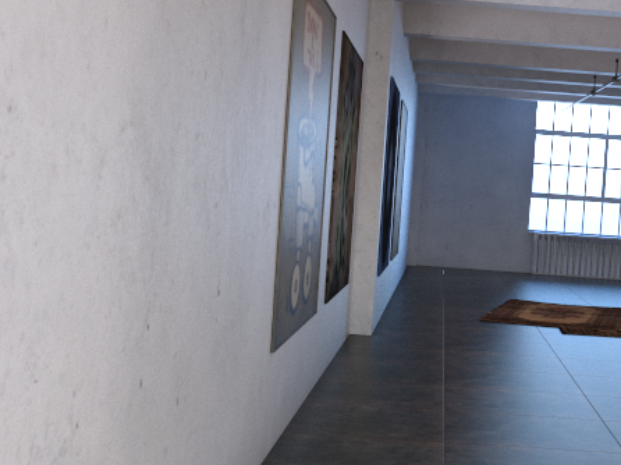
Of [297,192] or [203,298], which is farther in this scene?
[297,192]

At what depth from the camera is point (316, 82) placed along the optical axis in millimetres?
7927

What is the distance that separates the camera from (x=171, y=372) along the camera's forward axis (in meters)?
4.21

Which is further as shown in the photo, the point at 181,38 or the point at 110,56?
the point at 181,38

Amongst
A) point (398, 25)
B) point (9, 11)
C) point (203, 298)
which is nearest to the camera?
point (9, 11)

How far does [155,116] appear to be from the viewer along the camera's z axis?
373cm

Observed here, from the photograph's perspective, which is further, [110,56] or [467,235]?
[467,235]

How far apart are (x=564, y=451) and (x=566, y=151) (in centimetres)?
1868

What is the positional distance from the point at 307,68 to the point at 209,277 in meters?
2.85

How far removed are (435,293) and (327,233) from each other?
931 cm

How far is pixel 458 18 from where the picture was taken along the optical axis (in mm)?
15247

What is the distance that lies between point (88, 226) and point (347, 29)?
278 inches

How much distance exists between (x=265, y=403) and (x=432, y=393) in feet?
9.33

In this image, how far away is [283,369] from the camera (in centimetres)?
729

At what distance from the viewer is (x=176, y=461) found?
4.38m

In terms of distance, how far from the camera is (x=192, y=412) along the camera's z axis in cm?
462

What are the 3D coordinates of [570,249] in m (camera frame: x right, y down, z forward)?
(5.34, 0.36, 25.03)

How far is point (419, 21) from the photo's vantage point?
603 inches

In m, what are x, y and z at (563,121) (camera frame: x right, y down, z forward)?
(5.24, -2.31, 25.28)

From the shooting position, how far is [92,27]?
3039 mm

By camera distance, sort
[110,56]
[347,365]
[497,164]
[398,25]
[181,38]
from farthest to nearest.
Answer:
1. [497,164]
2. [398,25]
3. [347,365]
4. [181,38]
5. [110,56]

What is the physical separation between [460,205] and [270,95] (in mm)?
19718

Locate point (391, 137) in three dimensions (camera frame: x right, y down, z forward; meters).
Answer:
(0.92, -1.08, 13.96)
